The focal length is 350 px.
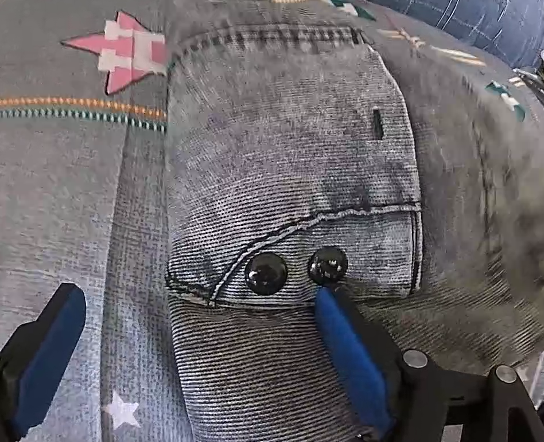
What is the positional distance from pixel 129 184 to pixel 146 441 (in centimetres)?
11.6

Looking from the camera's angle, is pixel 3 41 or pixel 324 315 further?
pixel 3 41

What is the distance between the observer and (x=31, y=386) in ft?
0.197

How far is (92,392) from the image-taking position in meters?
0.116

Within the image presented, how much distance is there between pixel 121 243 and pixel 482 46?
0.608 metres

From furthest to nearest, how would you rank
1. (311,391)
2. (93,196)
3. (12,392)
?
(93,196) → (311,391) → (12,392)

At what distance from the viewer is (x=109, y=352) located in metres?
0.125

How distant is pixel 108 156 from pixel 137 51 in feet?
0.274

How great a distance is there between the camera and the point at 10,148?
139 millimetres

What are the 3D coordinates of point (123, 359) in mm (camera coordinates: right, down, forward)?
(-57, 57, 125)

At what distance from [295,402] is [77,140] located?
0.153m

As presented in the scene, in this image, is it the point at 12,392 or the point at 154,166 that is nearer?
the point at 12,392

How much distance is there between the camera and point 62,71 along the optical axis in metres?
0.168

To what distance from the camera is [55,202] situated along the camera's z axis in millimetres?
139

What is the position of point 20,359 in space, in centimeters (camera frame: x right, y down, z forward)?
(-5.6, 3.4, 6.2)

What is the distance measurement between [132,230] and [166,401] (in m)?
0.076

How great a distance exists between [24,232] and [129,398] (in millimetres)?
86

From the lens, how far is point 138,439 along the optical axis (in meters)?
0.115

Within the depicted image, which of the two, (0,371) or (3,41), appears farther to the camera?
(3,41)

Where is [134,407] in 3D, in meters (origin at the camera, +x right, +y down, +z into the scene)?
(-0.051, 0.077, 0.120)

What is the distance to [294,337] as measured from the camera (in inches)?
4.63

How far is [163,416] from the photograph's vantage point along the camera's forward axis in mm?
122

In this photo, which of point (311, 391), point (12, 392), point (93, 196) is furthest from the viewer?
point (93, 196)
